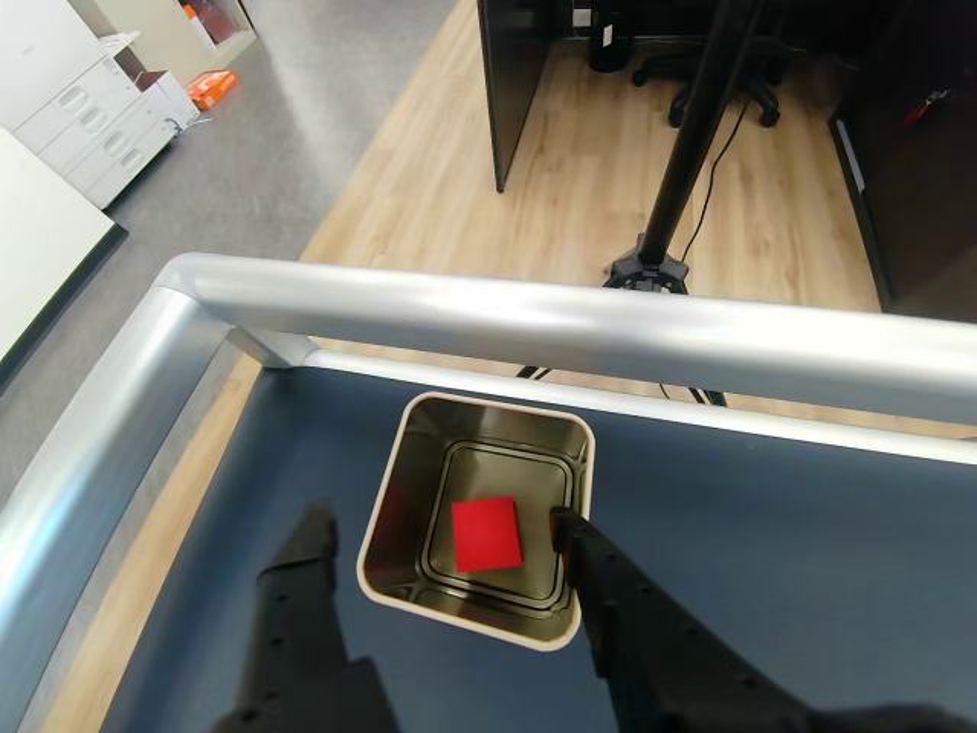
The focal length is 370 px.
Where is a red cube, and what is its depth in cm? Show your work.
Location: (486, 535)
Edges: (454, 538), (517, 530)
Size in pixels = √((517 − 454)² + (538 − 530)²) = 64 px
Actual size ≈ 3.0 cm
Distance = focal length × actual size / size in pixels = 370 × 3.0 / 64 = 17.3 cm
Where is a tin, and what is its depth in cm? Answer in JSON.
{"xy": [400, 458], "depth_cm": 14.9}
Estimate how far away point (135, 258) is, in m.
1.25
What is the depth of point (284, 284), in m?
0.17
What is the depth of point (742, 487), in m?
0.19
